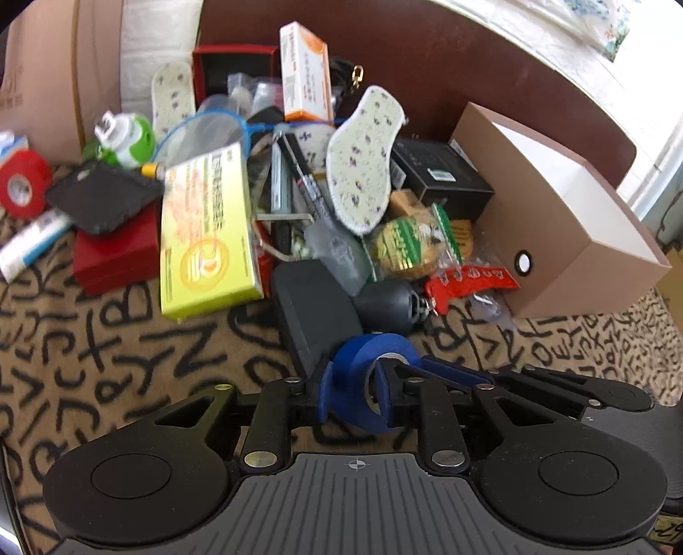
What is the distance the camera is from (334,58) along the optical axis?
1.035ft

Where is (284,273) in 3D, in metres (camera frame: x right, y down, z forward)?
(-0.042, -0.010, 0.193)

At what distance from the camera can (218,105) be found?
28.6 cm

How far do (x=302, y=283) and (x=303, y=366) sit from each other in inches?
2.01

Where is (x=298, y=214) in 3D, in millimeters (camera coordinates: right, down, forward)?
(-41, -57, 231)

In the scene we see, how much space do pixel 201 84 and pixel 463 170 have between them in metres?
0.331

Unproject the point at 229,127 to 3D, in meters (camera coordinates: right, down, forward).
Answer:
(-0.111, -0.145, 0.242)

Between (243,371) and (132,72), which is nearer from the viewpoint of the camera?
(243,371)

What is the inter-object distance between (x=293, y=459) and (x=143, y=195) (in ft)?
0.715

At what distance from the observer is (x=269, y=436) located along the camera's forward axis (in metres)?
0.069

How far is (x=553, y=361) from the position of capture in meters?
0.270

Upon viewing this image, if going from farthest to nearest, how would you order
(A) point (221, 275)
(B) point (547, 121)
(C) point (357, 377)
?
(B) point (547, 121) > (A) point (221, 275) > (C) point (357, 377)

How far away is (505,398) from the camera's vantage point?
0.285 ft

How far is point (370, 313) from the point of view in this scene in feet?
0.734

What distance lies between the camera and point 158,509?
3.9 centimetres

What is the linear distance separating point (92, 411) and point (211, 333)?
99mm

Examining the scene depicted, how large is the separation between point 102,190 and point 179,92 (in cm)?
20.0

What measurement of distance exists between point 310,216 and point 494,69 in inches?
14.86

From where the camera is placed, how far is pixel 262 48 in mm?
258

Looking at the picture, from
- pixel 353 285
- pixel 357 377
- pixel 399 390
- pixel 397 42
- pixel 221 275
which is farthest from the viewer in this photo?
pixel 397 42

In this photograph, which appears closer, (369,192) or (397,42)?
(369,192)

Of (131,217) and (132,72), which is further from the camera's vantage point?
(132,72)

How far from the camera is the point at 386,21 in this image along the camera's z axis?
293 millimetres
